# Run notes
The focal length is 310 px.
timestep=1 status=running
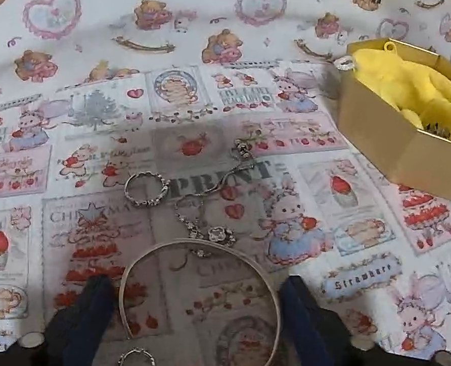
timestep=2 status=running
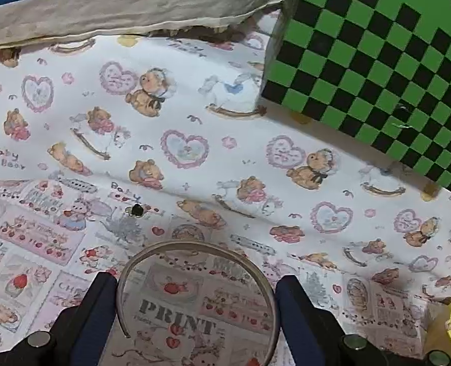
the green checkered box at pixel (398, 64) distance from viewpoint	0.152 meters
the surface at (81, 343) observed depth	0.068 meters
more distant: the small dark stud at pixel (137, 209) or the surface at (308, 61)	the small dark stud at pixel (137, 209)
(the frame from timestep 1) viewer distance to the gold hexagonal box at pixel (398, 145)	0.150 meters
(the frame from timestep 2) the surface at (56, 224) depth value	0.226 meters
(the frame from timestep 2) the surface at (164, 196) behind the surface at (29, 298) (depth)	0.095 meters
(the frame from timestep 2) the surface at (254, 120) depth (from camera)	0.212 meters
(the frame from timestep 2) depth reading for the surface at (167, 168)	0.243 meters
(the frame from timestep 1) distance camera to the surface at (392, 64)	0.199 meters
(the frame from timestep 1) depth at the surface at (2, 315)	0.099 meters
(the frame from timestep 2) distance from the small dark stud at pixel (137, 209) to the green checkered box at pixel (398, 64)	0.236 meters
